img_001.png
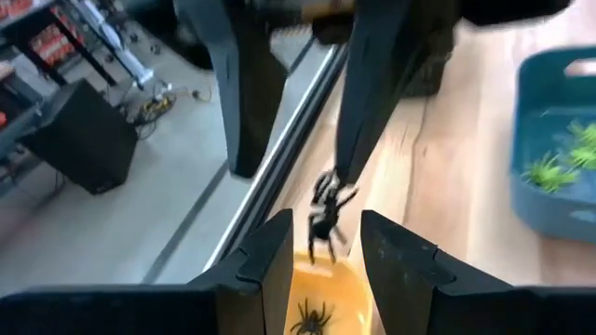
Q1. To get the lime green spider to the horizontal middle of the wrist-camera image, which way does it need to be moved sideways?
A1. left

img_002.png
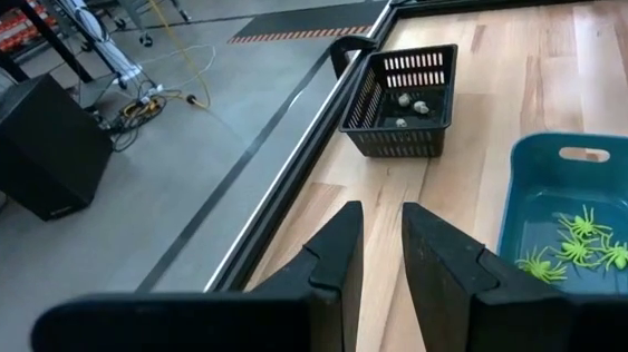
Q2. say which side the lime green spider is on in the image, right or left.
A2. right

